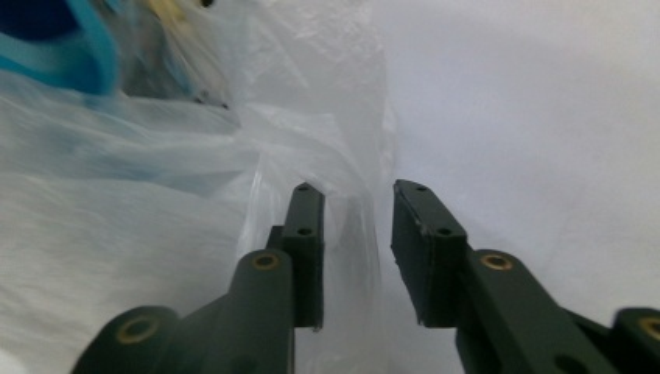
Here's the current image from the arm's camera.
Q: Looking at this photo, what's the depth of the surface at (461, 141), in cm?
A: That's 16.5 centimetres.
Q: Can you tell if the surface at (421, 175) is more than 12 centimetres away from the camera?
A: yes
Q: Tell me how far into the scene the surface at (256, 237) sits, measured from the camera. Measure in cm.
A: 12.9 centimetres from the camera.
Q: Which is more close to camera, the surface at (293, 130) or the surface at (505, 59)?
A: The surface at (293, 130) is closer.
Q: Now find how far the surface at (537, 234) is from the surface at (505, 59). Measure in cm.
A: Approximately 11.4 centimetres.
